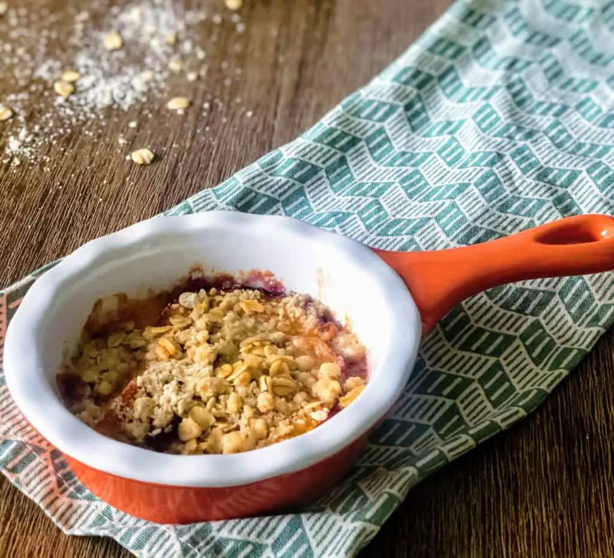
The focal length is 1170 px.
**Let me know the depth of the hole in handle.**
Looks like 43.3 cm.

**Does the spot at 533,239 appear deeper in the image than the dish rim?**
yes

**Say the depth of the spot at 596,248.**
42.0 cm or so.

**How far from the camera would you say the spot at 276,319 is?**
Looks like 44.0 cm.

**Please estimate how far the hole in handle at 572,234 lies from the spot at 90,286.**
I'd say 17.9 cm.

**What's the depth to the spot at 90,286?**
It's about 42.7 cm away.

